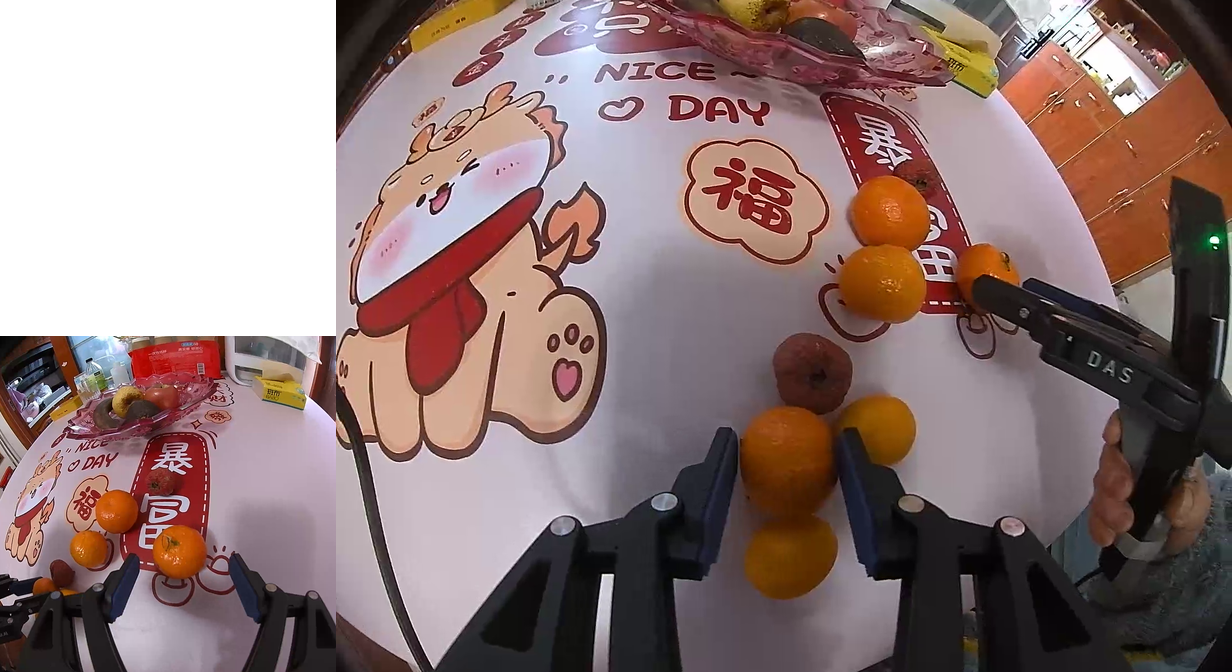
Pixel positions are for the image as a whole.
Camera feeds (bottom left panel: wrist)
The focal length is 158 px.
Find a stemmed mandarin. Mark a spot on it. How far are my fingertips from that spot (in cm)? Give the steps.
Where the fingertips would meet: pixel (185, 557), depth ≈ 12.9 cm
Stemmed mandarin: pixel (179, 551), depth ≈ 11.3 cm
Forward = object depth - fingertip depth = 11.3 - 12.9 = -1.6 cm
Right of the fingertips ≈ -0.4 cm
Down from the fingertips ≈ -0.9 cm
Distance = √(forward² + right² + down²) = √((-1.6)² + (-0.4)² + (-0.9)²) = 1.9 cm
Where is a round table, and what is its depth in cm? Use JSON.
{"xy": [287, 491], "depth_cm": 16.6}
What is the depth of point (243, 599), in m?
0.079
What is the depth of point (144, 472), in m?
0.199
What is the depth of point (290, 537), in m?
0.141
